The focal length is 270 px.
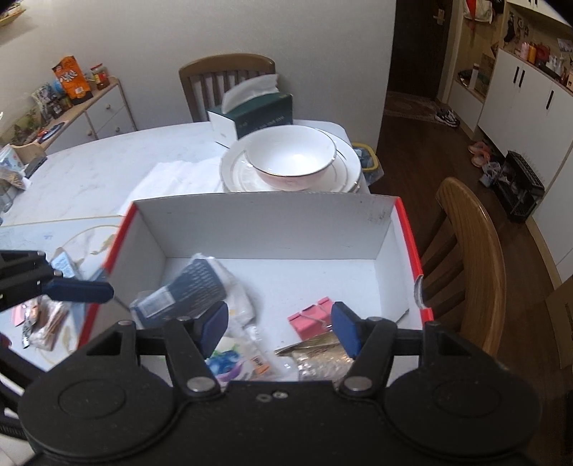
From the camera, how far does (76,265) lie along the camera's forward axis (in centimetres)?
34.0

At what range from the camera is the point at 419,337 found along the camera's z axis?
0.276 ft

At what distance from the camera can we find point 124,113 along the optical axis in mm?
1080

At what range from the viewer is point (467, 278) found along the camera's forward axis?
12.91 inches

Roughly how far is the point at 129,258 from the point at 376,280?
27.9 centimetres

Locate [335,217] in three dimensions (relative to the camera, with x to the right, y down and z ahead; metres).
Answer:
(0.054, -0.028, 0.265)

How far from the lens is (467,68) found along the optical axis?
166.4cm

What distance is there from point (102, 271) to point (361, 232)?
26.4 centimetres

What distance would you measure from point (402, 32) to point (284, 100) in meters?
2.482

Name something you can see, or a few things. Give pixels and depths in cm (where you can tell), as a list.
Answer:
- patterned plate (234,165): 38.1 cm
- white box (272,222): 27.6 cm
- bowl (292,158): 35.3 cm
- small clear wrapper (45,323)

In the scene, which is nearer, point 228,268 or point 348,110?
point 228,268

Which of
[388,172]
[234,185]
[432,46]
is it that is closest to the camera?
[234,185]

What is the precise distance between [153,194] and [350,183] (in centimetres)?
32.2

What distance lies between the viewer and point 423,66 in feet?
6.589

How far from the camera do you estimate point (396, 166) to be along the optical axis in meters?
1.600

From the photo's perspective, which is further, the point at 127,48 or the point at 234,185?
the point at 127,48

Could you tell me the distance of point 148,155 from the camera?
0.501 metres

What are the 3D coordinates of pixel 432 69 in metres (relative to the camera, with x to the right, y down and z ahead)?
(1.588, -1.841, 2.015)
